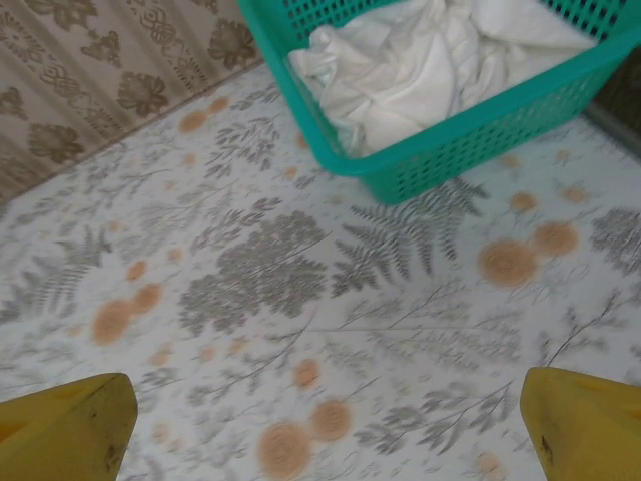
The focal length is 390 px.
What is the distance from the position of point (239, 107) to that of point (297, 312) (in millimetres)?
289

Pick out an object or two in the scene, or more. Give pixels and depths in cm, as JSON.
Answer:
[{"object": "cloth", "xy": [421, 55], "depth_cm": 33.9}]

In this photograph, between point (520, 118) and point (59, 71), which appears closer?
point (520, 118)

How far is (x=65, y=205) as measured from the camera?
19.53 inches

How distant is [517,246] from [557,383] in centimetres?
24.2

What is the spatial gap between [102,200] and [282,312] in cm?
30.0

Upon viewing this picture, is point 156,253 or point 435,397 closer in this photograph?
point 435,397

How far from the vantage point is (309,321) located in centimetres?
32.1

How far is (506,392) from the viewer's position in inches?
10.03

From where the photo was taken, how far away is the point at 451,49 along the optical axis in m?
0.341

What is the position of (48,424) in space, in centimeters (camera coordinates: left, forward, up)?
(4.8, 6.7, -3.2)

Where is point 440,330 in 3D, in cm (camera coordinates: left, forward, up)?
(-8.6, 28.6, -6.6)

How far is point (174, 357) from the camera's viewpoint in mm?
341

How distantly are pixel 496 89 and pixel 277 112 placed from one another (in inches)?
9.48

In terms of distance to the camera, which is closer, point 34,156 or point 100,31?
point 100,31

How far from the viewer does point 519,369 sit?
259 millimetres

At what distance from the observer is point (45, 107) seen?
0.499 meters

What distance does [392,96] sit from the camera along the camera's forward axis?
13.66 inches
